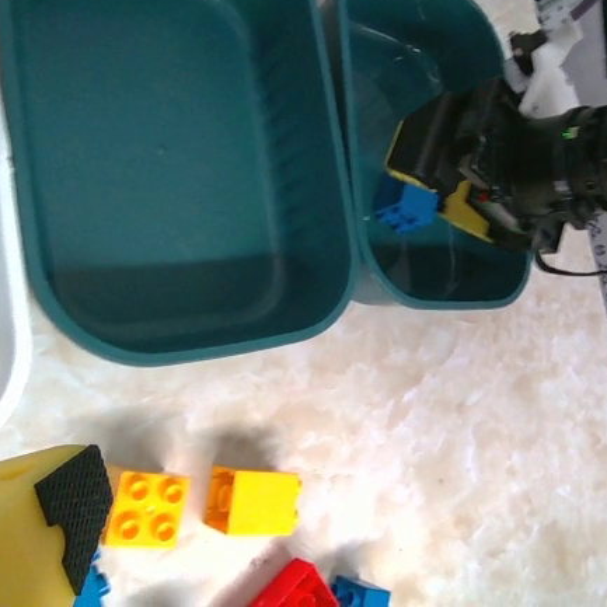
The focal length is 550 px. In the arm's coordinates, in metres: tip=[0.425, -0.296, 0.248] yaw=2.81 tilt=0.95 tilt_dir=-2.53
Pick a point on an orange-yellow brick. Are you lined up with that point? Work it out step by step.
Orange-yellow brick: at (147, 509)
Spot straight below the gripper: (65, 442)
Gap right in the picture ~ 0.031 m
Gap up in the picture ~ -0.028 m
Picture right, in the arm's axes = (cos(yaw), sin(yaw)) = (cos(2.81), sin(2.81)) = (-0.946, 0.326)
Picture up, in the arm's axes = (-sin(yaw), cos(yaw)) = (-0.326, -0.946)
Move = gap right * picture right + gap up * picture up = 0.031 * (-0.946, 0.326) + (-0.028) * (-0.326, -0.946) = (-0.020, 0.037) m
New position = tip + move = (0.425, -0.296) + (-0.020, 0.037) = (0.405, -0.259) m
Length of the move = sqrt((-0.020)**2 + 0.037**2) = 0.042 m
Lined up (within 0.02 m)? 0.042 >= 0.02, so no
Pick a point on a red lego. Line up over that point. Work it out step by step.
Red lego: at (296, 586)
Spot straight below the gripper: (65, 442)
Gap right in the picture ~ 0.120 m
Gap up in the picture ~ -0.076 m
Picture right, in the arm's axes = (cos(yaw), sin(yaw)) = (cos(2.81), sin(2.81)) = (-0.946, 0.326)
Picture up, in the arm's axes = (-sin(yaw), cos(yaw)) = (-0.326, -0.946)
Move = gap right * picture right + gap up * picture up = 0.120 * (-0.946, 0.326) + (-0.076) * (-0.326, -0.946) = (-0.089, 0.111) m
New position = tip + move = (0.425, -0.296) + (-0.089, 0.111) = (0.336, -0.185) m
Length of the move = sqrt((-0.089)**2 + 0.111**2) = 0.142 m
Lined up to begin with (within 0.02 m)? 0.142 >= 0.02, so no
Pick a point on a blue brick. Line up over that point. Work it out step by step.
Blue brick: at (405, 206)
Spot straight below the gripper: (65, 442)
Gap right in the picture ~ 0.187 m
Gap up in the picture ~ 0.157 m
Picture right, in the arm's axes = (cos(yaw), sin(yaw)) = (cos(2.81), sin(2.81)) = (-0.946, 0.326)
Picture up, in the arm's axes = (-sin(yaw), cos(yaw)) = (-0.326, -0.946)
Move = gap right * picture right + gap up * picture up = 0.187 * (-0.946, 0.326) + 0.157 * (-0.326, -0.946) = (-0.228, -0.088) m
New position = tip + move = (0.425, -0.296) + (-0.228, -0.088) = (0.197, -0.384) m
Length of the move = sqrt((-0.228)**2 + (-0.088)**2) = 0.244 m
Lined up to begin with (within 0.02 m)? 0.244 >= 0.02, so no
